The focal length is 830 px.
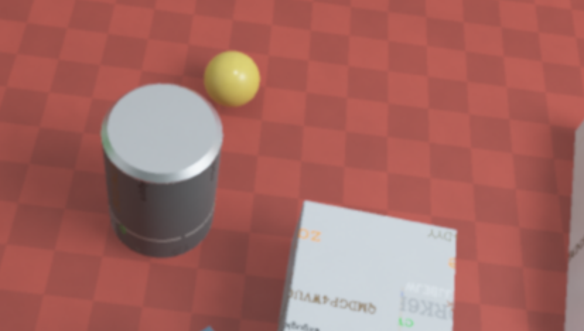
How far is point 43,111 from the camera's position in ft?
2.051

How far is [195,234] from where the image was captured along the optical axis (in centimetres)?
55.9

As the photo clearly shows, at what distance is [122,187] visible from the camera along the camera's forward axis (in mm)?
502

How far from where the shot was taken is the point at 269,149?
0.635m

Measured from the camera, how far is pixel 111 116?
0.499 metres

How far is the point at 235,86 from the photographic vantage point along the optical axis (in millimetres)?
620
